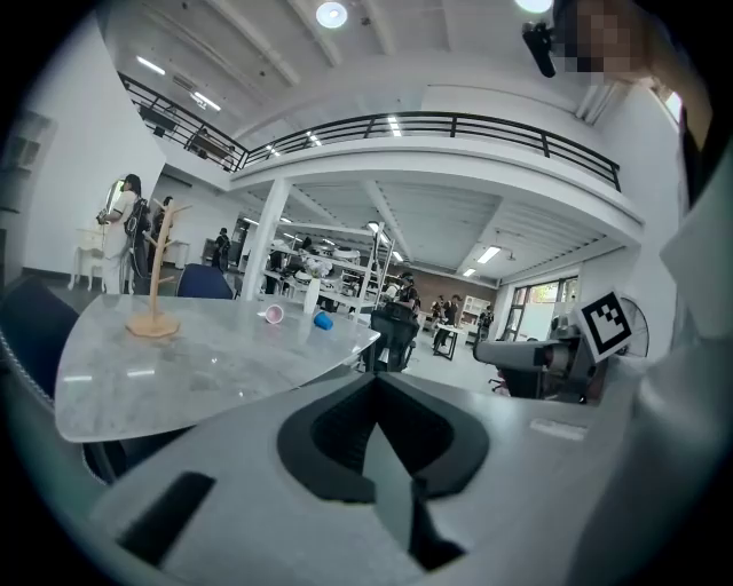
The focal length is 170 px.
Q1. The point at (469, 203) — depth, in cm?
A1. The point at (469, 203) sits about 235.2cm away.

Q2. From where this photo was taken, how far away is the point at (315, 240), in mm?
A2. The point at (315, 240) sits about 3339mm away.

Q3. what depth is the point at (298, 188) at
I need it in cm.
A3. The camera is 334.7cm from the point at (298, 188).

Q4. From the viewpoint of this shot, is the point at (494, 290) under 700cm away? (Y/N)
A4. Y

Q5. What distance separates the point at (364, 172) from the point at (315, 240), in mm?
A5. Estimated: 1787mm.

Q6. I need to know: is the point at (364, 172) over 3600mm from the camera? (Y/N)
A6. N

